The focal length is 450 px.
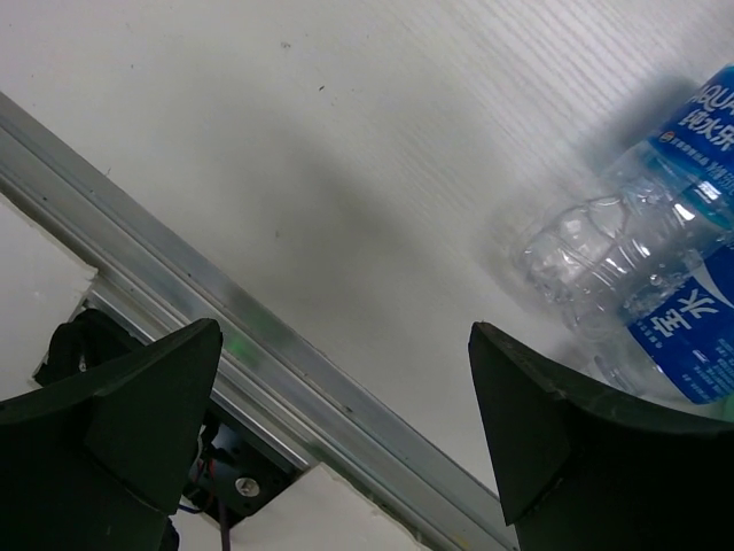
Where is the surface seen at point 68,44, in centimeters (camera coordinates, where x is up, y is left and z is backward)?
(13.4, 16.5, -25.4)

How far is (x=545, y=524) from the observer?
3.54 inches

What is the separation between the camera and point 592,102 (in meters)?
0.223

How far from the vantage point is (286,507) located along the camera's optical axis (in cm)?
35.8

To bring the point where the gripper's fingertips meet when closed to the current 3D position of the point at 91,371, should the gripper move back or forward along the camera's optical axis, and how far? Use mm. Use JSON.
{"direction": "back", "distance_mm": 51}

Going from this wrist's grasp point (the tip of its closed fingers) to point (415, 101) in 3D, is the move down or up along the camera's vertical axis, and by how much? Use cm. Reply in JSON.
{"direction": "up", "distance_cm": 11.1}

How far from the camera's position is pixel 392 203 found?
259 millimetres

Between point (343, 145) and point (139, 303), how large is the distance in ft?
0.629

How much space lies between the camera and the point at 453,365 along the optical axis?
291 mm

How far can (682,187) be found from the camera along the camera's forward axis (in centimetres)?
18.6

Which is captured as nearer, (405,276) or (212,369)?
(212,369)

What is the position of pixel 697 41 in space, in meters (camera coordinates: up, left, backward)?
(0.110, -0.157, -0.207)

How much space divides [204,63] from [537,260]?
0.215 meters

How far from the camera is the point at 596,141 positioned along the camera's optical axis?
0.229m

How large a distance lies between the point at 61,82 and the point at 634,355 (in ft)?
1.210

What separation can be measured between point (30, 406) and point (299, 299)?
0.707 feet

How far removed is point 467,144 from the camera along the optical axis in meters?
0.240

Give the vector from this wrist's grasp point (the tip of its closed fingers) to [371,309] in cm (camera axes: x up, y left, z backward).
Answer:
(-0.2, -1.3, -13.6)

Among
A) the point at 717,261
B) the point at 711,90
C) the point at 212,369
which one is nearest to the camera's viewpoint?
the point at 212,369

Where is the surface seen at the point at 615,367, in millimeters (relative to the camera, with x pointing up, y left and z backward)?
(-52, -151, -262)

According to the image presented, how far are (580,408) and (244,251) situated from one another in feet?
0.783

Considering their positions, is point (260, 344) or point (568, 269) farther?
point (260, 344)

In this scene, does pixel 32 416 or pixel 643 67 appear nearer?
pixel 32 416

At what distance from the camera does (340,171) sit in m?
0.256

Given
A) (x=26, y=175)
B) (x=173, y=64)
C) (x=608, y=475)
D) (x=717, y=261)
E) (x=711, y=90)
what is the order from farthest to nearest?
1. (x=26, y=175)
2. (x=173, y=64)
3. (x=717, y=261)
4. (x=711, y=90)
5. (x=608, y=475)

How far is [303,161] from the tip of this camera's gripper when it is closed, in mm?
140

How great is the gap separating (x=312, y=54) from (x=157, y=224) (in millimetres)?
147
